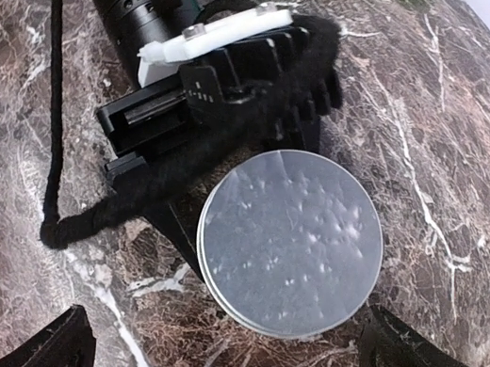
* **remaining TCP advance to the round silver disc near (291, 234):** 4.4 centimetres
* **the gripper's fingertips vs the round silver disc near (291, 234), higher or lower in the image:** lower
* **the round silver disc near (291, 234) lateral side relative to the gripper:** right
